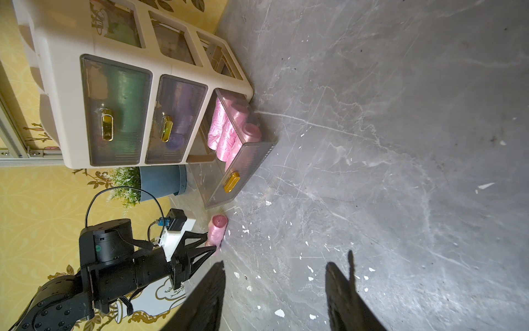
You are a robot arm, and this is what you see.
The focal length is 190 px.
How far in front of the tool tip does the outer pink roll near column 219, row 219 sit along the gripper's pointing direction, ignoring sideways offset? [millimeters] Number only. 271
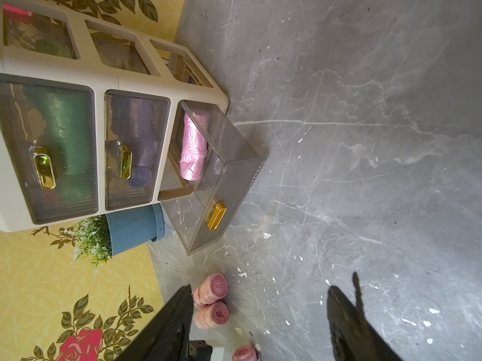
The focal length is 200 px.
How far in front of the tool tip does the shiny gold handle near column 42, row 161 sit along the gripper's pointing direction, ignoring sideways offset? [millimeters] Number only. 132
